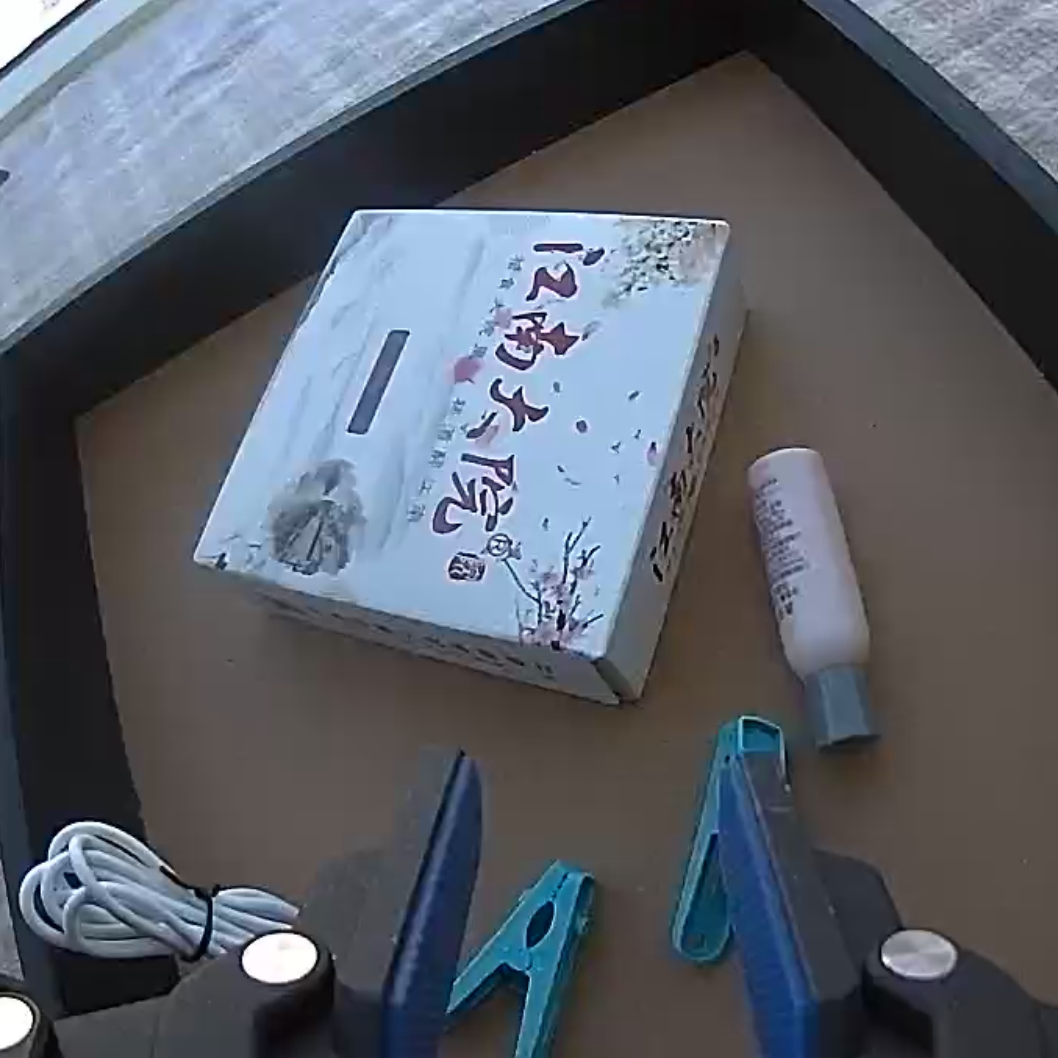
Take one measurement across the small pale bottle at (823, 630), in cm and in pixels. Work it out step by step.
True size ~ 7.1 cm
Endpoints: (780, 449), (850, 744)
Size in the image = sqrt((850 - 780)**2 + (744 - 449)**2) = 303 px
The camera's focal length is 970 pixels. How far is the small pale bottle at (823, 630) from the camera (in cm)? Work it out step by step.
Distance from the camera = focal length * true size / size in the image = 970 * 7.1 / 303 = 22.7 cm
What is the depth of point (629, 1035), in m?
0.20
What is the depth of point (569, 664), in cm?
21.2
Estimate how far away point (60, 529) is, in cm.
29.5
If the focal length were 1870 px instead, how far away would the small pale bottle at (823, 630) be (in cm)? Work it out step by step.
Distance from the camera = focal length * true size / size in the image = 1870 * 7.1 / 303 = 43.8 cm
